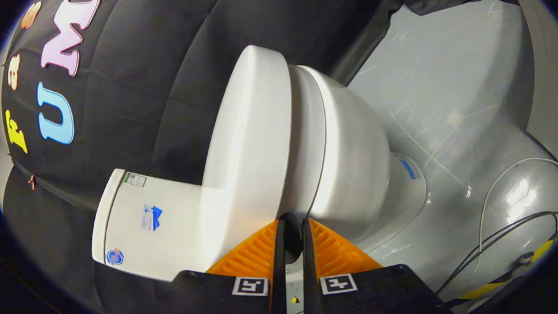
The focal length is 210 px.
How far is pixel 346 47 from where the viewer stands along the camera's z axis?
638 millimetres

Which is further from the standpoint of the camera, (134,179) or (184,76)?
(184,76)

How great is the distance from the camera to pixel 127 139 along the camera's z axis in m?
0.689

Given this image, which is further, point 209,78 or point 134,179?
point 209,78

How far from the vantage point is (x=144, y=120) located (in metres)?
0.662

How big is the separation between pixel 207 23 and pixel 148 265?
0.764 m

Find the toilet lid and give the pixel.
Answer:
(247, 142)

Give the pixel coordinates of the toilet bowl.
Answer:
(352, 155)

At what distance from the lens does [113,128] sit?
2.098 feet

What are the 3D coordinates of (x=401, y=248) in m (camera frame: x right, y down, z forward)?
(0.302, 0.276, 0.416)

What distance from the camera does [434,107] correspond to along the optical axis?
0.429 metres

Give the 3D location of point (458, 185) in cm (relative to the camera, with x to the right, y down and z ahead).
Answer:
(40.7, 8.9, 34.5)

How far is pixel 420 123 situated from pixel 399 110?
3.64 inches

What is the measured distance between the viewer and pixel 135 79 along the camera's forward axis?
55.3 cm

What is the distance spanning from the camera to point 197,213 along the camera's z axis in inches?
18.79

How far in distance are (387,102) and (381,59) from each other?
0.705 feet

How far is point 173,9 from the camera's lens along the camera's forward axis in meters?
0.427

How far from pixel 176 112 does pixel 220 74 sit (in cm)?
22.3
